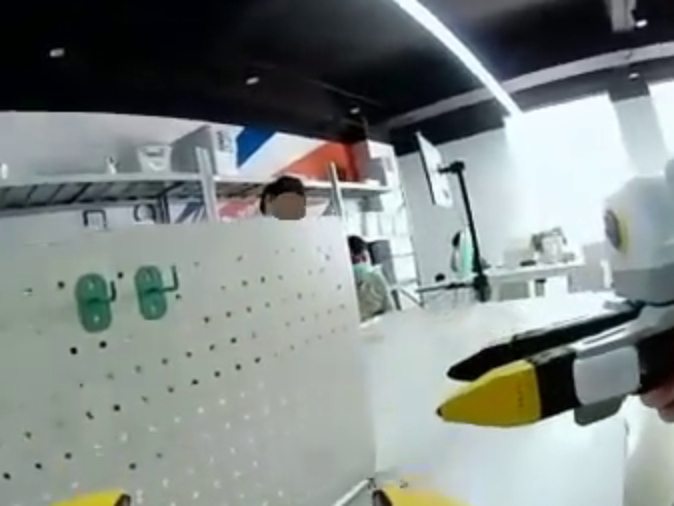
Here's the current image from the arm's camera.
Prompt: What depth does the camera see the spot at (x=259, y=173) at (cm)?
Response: 411.9 cm

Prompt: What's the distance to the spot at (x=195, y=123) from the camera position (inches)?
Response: 135.6 in

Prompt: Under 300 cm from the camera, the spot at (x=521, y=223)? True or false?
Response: False

